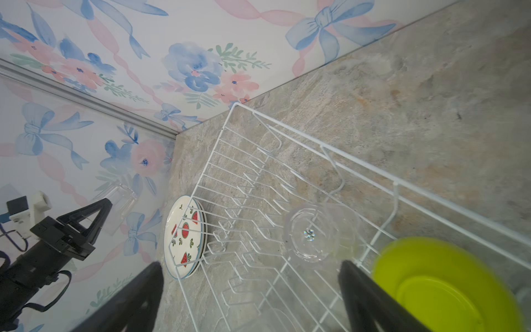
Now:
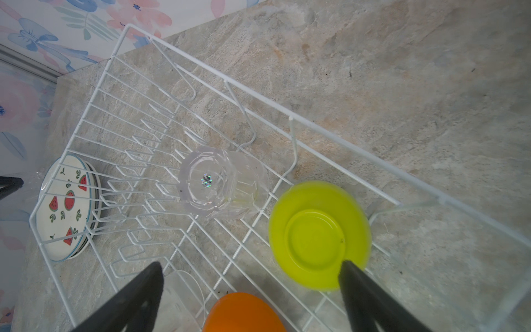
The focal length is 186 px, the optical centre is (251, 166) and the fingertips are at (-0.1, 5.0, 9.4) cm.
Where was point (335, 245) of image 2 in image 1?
[469, 324]
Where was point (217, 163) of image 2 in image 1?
[318, 220]
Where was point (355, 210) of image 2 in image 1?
[493, 284]
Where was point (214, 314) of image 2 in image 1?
out of view
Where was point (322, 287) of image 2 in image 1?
out of view
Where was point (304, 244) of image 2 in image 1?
[424, 315]
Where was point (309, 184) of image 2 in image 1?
[419, 242]
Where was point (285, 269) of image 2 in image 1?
out of view
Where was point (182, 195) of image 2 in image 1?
[287, 244]
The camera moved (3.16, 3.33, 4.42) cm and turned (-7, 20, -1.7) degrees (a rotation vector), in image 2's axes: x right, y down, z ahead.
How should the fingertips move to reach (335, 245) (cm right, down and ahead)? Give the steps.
In image 1: (469, 324)
Lens distortion: small, but non-square pixels can throw off triangulation
Depth by eye: about 16.0 cm
Right of the camera: about 7.3 cm
Down from the camera: about 6.4 cm
From the fingertips = (right, down, depth) - fingertips = (7.3, 6.4, 16.0) - (-0.1, 5.0, 9.4) = (7.4, 1.4, 6.6) cm
If I closed now, would that point be between the fingertips? no
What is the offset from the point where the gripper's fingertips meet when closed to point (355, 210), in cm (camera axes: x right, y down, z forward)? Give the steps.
In image 1: (493, 284)
Lens distortion: small, but non-square pixels can throw off triangulation
Depth by eye: about 17.7 cm
Right of the camera: about 10.0 cm
Down from the camera: about 4.0 cm
From the fingertips = (right, down, depth) - fingertips = (10.0, 4.0, 17.7) - (-0.1, 5.0, 9.4) = (10.1, -1.0, 8.3) cm
If I closed now, would that point be between the fingertips? no
